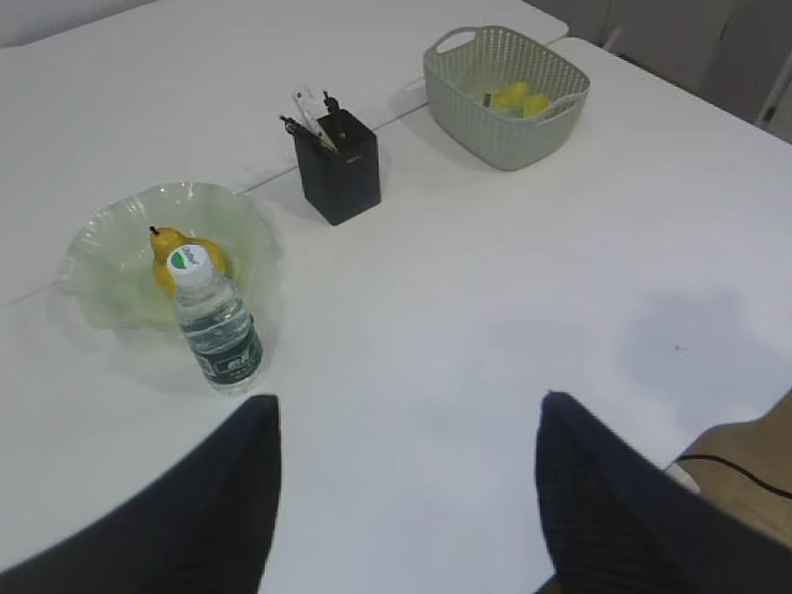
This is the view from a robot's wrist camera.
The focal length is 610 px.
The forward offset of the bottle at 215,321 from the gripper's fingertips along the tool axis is 36.2 centimetres.
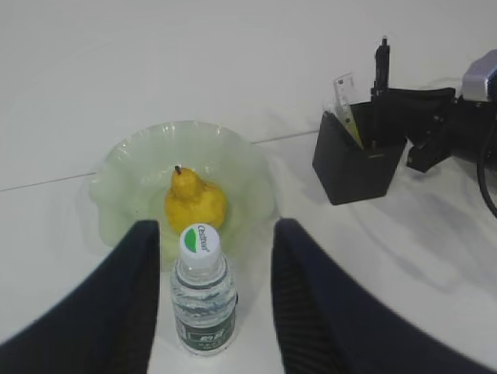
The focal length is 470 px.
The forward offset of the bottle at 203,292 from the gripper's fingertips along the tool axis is 20.5 centimetres.
